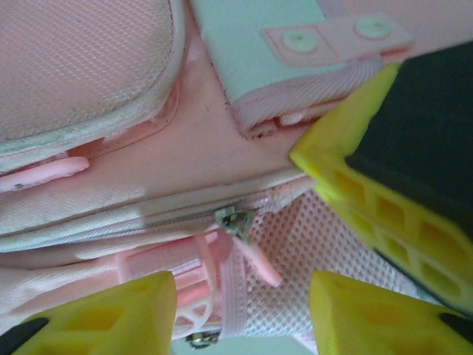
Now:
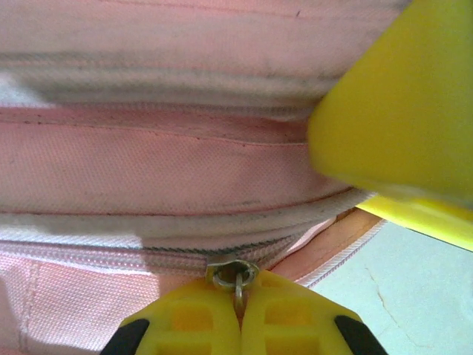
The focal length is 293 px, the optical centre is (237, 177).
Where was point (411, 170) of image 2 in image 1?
moved
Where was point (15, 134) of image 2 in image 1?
out of view
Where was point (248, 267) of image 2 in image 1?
moved
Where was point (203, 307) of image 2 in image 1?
moved
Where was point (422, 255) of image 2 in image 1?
out of view
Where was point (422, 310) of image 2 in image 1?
out of view
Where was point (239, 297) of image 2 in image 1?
on the gripper
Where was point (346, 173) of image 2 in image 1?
moved
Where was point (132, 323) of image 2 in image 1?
on the gripper
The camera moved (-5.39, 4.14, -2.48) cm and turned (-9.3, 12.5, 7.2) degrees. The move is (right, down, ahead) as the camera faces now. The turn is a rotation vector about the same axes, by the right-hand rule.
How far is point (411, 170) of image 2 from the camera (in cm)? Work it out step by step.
Same point in image 1: it moved, so can't triangulate
Depth by eye ≈ 4.6 cm
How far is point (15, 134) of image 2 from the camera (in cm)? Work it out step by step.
Same point in image 1: out of view, so can't triangulate
Depth by eye ≈ 8.6 cm
